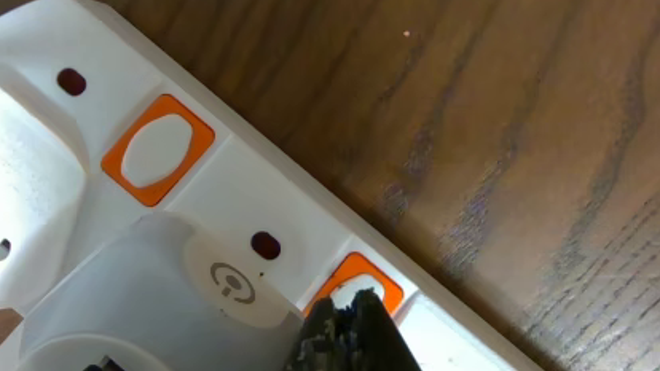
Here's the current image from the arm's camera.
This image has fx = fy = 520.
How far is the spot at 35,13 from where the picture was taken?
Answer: 0.111 m
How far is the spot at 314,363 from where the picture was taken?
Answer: 0.072 m
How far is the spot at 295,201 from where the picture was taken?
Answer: 0.115 m
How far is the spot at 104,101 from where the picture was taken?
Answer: 0.111 m
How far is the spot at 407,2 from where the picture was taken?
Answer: 0.121 m
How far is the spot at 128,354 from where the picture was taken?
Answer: 0.080 m
